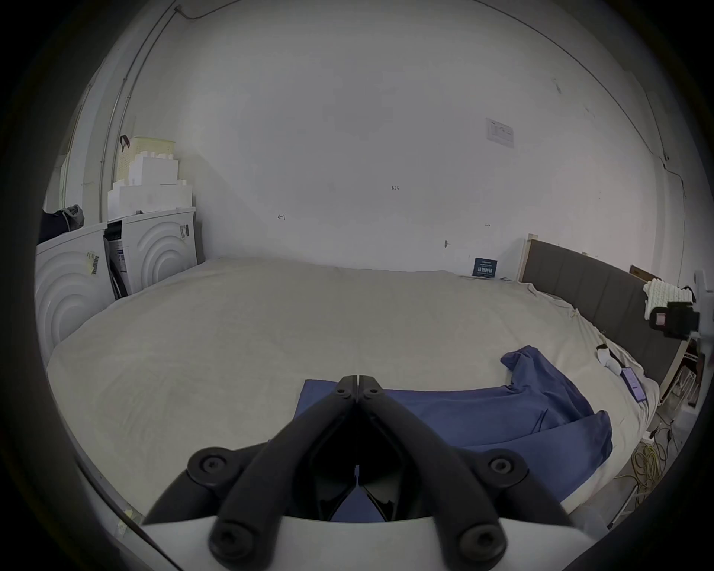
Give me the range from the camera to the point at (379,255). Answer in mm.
Approx. 1203 mm.
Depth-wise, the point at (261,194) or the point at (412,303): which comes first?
The point at (412,303).
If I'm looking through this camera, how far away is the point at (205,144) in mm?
Approx. 959 mm.
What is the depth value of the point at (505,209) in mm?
Approx. 1069 mm.
